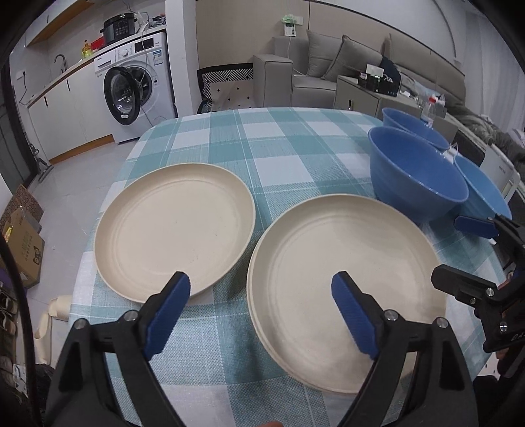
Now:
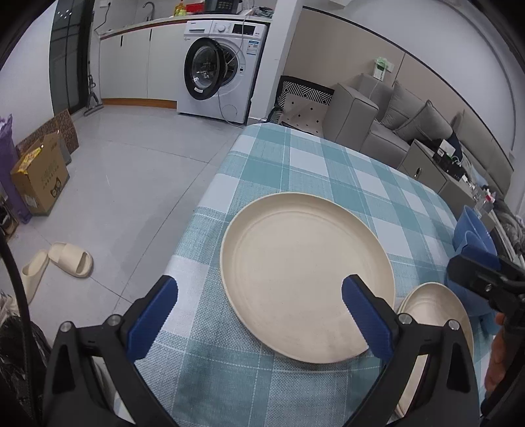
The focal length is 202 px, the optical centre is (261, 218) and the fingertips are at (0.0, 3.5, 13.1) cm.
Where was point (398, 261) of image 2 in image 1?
[288, 189]
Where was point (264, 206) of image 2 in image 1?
[132, 192]
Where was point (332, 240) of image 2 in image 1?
[195, 195]
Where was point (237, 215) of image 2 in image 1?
[106, 210]
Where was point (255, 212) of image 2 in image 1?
[125, 200]
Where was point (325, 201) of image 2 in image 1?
[187, 165]
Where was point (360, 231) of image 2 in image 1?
[222, 177]
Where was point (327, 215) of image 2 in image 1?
[189, 176]
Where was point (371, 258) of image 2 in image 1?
[235, 196]
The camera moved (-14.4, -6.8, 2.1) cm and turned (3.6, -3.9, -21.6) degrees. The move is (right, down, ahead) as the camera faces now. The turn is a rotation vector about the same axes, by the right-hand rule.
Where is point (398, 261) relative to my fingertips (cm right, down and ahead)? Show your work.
Match in image 1: (288, 189)
Lens distortion: too large to triangulate
Estimated depth ≈ 24.8 cm
Right of the camera ≈ 20.7 cm
Down from the camera ≈ 6.4 cm
From the fingertips = (right, down, depth) − fingertips = (20.7, 6.4, 24.8) − (0.0, 3.5, 13.1) = (20.7, 2.9, 11.7) cm
Between the fingers? no
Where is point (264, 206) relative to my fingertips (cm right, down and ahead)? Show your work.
Match in image 1: (132, 192)
Lens distortion: too large to triangulate
Estimated depth ≈ 23.2 cm
Right of the camera = (x − centre x) × depth ÷ focal length = (264 − 261) × 23.2 ÷ 202 = 0.3 cm
Down from the camera = (y − centre y) × depth ÷ focal length = (206 − 218) × 23.2 ÷ 202 = -1.4 cm
From the fingertips = (right, down, depth) − fingertips = (0.3, -1.4, 23.2) − (0.0, 3.5, 13.1) = (0.3, -4.9, 10.1) cm
Between the fingers? no
